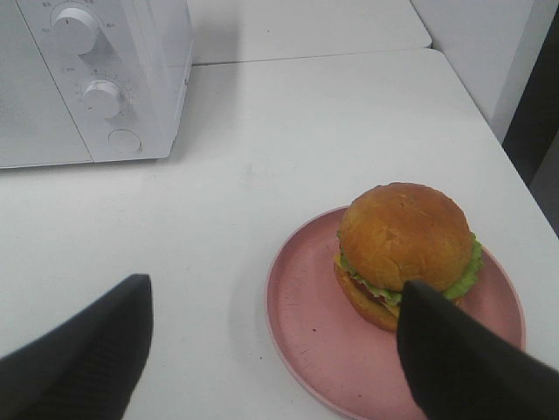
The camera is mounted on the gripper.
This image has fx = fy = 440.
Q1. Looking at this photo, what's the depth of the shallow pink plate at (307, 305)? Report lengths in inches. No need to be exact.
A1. Around 15 inches

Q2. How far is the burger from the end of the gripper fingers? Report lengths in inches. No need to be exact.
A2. Around 9 inches

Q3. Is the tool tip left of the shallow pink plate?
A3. Yes

